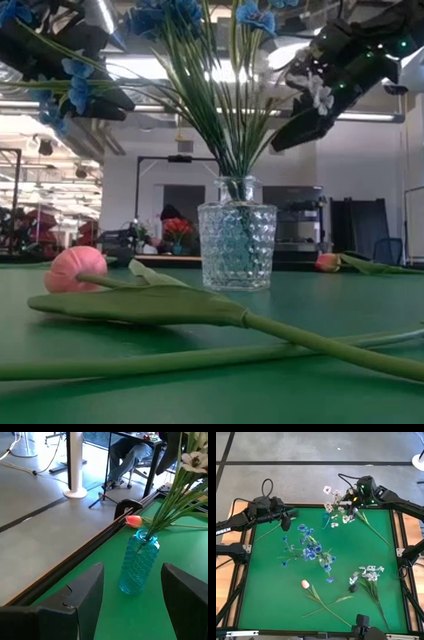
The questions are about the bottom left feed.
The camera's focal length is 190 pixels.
fingertips to the peach tulip at (132, 521), forward component along the approach axis only? [centimeters]

40.9 centimeters

Going 40 centimeters along the direction the fingers point: short of the blue vase at (139, 562) still? Reply YES or NO.

NO

Need the left-right offset of the blue vase at (139, 562) wrt the fingertips. [centimeters]

right by 2.7 centimeters

